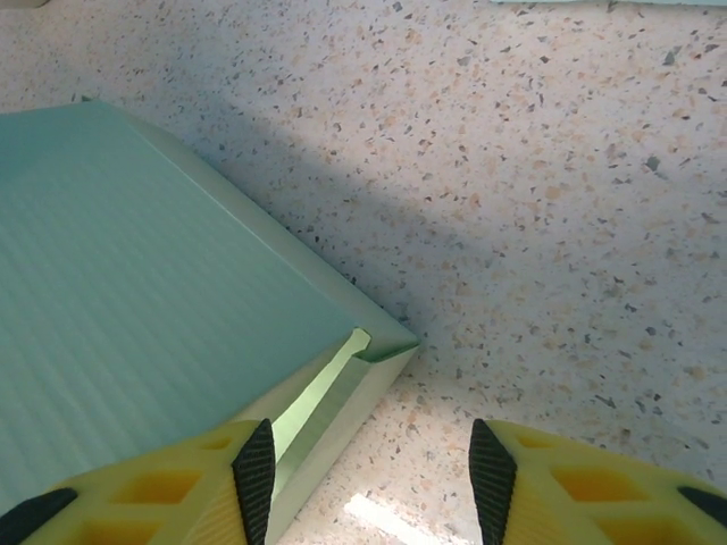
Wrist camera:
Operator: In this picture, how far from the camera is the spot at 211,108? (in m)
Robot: 0.215 m or so.
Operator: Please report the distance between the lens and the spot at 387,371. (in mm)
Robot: Estimated at 135 mm.
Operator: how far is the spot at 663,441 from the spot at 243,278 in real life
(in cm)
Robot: About 12.2 cm, straight-line.
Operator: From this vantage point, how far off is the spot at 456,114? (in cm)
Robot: Estimated at 15.5 cm.
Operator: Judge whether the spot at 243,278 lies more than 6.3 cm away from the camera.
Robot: yes
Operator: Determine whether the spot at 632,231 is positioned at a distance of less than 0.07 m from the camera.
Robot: no
